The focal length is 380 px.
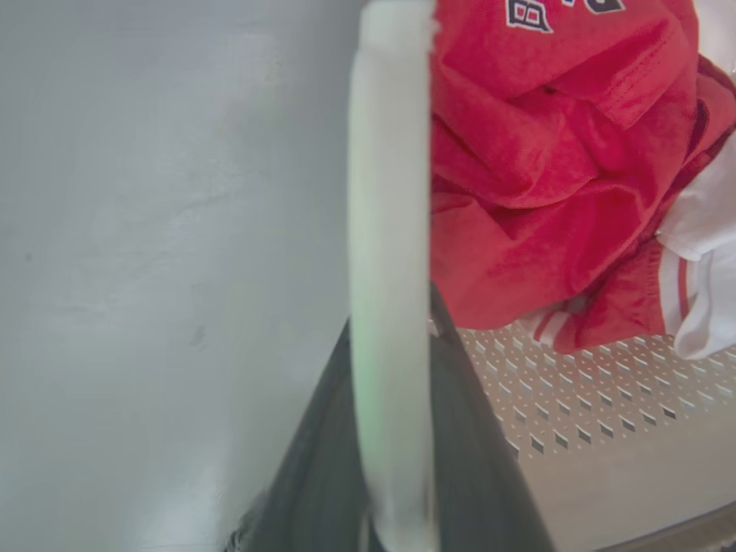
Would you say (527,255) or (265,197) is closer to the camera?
(527,255)

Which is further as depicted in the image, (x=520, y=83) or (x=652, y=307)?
(x=652, y=307)

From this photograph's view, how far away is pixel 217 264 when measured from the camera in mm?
238

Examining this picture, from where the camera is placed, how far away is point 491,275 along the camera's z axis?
0.18 m

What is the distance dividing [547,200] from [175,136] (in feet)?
0.63

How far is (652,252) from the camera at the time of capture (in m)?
0.19

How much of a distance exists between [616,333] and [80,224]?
305 mm

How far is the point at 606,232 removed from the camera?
178mm

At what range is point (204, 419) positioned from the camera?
0.29 m

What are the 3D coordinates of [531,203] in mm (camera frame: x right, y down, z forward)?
(78, -35, 171)

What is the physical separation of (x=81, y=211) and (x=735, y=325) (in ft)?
1.18

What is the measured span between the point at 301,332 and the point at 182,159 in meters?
0.13

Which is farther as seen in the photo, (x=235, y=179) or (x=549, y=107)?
(x=235, y=179)

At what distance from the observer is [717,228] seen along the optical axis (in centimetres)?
17.0

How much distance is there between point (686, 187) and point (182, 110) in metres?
0.27

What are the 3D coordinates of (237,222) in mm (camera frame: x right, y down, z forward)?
(-75, -31, 226)

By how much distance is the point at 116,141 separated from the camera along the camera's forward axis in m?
0.20

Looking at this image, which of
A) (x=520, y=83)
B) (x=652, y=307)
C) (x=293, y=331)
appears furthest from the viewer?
(x=293, y=331)

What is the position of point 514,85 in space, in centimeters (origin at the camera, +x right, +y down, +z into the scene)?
(6.3, -8.3, 15.4)

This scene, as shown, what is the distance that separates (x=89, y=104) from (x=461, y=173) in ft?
0.62

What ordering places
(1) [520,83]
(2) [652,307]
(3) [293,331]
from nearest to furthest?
(1) [520,83] → (2) [652,307] → (3) [293,331]

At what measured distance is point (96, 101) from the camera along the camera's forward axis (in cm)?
19.6

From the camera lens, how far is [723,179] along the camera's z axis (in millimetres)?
176
